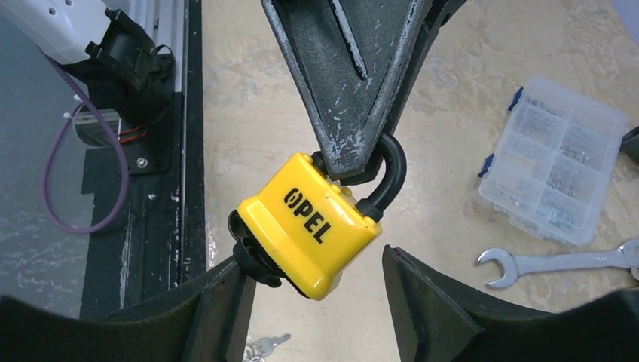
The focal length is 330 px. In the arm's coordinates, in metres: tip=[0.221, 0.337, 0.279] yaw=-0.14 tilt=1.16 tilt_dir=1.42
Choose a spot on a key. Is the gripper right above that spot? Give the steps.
Key: at (267, 343)
Where the gripper would land: (320, 265)
Offset right in the image: about -0.059 m
Offset up in the image: about -0.039 m
Image right, in the arm's axes = (cos(yaw), sin(yaw)) = (cos(-0.14), sin(-0.14)) = (0.990, -0.140)
Image up, in the arm's axes = (-sin(yaw), cos(yaw)) = (0.140, 0.990)
Move = offset right * image right + offset up * image up = -0.059 * (0.990, -0.140) + (-0.039) * (0.140, 0.990) = (-0.064, -0.030) m
Target = tip + move = (0.221, 0.337) + (-0.064, -0.030) = (0.157, 0.307) m
Length of the move = sqrt((-0.064)^2 + (-0.030)^2) = 0.071 m
Lined up (within 0.02 m)? 0.071 >= 0.02, so no
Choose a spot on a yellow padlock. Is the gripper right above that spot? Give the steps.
Yellow padlock: at (302, 226)
Where the gripper would land: (320, 265)
Offset right in the image: about -0.006 m
Offset up in the image: about 0.007 m
Image right, in the arm's axes = (cos(yaw), sin(yaw)) = (cos(-0.14), sin(-0.14)) = (0.990, -0.140)
Image up, in the arm's axes = (-sin(yaw), cos(yaw)) = (0.140, 0.990)
Move = offset right * image right + offset up * image up = -0.006 * (0.990, -0.140) + 0.007 * (0.140, 0.990) = (-0.005, 0.008) m
Target = tip + move = (0.221, 0.337) + (-0.005, 0.008) = (0.216, 0.345) m
Length of the move = sqrt((-0.005)^2 + 0.008^2) = 0.009 m
Lined up (within 0.02 m)? 0.009 < 0.02, so yes
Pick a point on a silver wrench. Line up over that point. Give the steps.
Silver wrench: at (518, 265)
Where the gripper would land: (320, 265)
Offset right in the image: about 0.247 m
Offset up in the image: about 0.044 m
Image right, in the arm's axes = (cos(yaw), sin(yaw)) = (cos(-0.14), sin(-0.14)) = (0.990, -0.140)
Image up, in the arm's axes = (-sin(yaw), cos(yaw)) = (0.140, 0.990)
Move = offset right * image right + offset up * image up = 0.247 * (0.990, -0.140) + 0.044 * (0.140, 0.990) = (0.251, 0.009) m
Target = tip + move = (0.221, 0.337) + (0.251, 0.009) = (0.472, 0.346) m
Length of the move = sqrt(0.251^2 + 0.009^2) = 0.251 m
Lined up to begin with (within 0.02 m)? 0.251 >= 0.02, so no
